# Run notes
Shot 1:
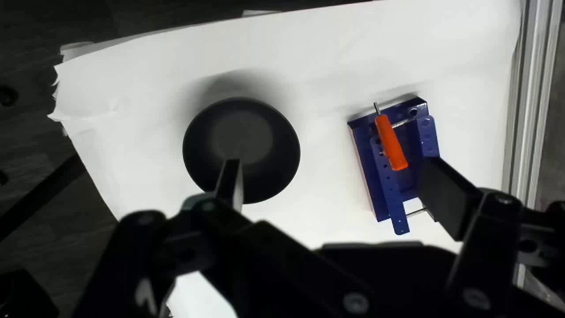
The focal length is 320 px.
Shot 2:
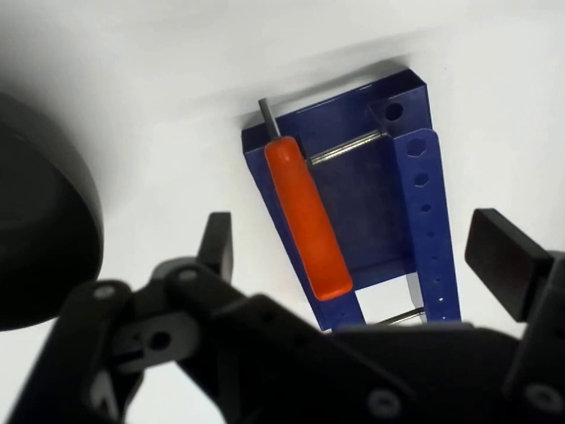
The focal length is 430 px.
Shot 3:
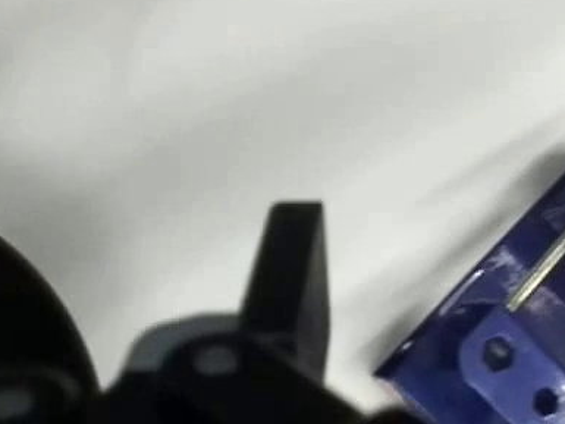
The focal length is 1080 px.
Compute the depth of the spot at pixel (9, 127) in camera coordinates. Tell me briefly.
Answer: Roughly 42.7 cm.
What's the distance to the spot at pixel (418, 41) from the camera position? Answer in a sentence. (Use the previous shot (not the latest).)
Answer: It's roughly 29.1 cm from the lens.
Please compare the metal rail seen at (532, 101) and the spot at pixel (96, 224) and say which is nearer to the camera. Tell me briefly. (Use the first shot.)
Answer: The metal rail seen at (532, 101), I think.
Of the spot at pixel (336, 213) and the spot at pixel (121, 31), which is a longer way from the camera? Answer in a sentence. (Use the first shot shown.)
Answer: The farther one is the spot at pixel (121, 31).
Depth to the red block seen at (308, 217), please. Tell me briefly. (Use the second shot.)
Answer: Looks like 26.7 cm.
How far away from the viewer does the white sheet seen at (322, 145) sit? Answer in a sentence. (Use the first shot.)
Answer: That's 55.2 cm.
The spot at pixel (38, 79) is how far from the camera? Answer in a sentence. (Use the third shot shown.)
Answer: I'd estimate 43.0 cm.
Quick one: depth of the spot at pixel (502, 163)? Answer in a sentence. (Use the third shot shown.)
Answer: It's roughly 43.2 cm from the lens.
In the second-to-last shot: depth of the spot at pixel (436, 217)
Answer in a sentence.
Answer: I'd estimate 29.9 cm.
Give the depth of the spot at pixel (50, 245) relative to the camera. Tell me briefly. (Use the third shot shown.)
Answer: Close to 42.1 cm.
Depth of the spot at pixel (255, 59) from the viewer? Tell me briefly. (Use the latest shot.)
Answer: Estimated at 43.5 cm.
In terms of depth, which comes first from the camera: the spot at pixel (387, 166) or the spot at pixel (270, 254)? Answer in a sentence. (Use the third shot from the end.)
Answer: It's the spot at pixel (270, 254).
